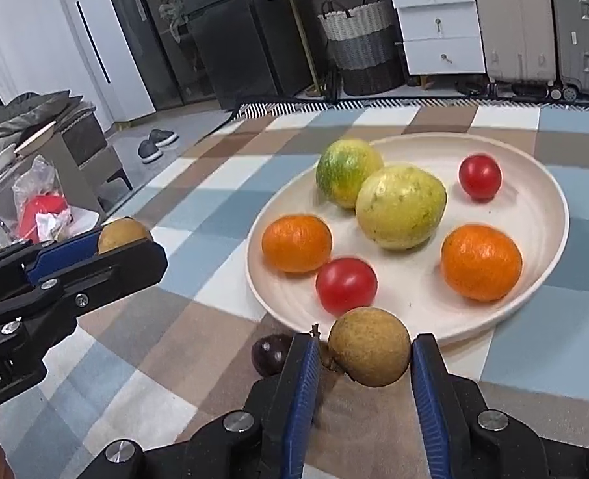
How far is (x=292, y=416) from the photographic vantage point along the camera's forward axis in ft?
0.27

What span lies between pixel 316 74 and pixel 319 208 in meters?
1.81

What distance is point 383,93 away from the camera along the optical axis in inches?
68.15

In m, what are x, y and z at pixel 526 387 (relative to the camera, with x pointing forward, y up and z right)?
(0.133, -0.061, 0.092)

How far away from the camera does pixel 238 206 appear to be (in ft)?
1.10

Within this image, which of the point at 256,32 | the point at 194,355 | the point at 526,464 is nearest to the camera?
the point at 526,464

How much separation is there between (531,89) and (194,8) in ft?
5.71

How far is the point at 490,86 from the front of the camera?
138.1 centimetres

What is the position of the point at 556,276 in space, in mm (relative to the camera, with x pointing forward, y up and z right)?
(167, -18, 130)

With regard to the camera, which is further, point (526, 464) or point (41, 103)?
point (41, 103)

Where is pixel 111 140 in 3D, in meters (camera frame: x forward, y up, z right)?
(3.030, 0.821, -1.560)

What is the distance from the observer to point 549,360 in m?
0.14

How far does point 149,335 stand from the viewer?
24.7 cm

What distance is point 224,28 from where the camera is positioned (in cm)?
186.8

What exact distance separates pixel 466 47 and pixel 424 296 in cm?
152.7

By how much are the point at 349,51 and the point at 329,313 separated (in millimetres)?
1735

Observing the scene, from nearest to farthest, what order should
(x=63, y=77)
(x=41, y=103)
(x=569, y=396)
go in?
(x=569, y=396)
(x=41, y=103)
(x=63, y=77)

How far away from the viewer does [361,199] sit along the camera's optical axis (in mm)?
209

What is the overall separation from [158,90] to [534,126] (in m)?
2.88

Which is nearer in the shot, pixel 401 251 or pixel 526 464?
pixel 526 464

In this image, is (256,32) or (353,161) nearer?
(353,161)

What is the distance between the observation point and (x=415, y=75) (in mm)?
1630

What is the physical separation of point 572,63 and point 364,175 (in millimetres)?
1426
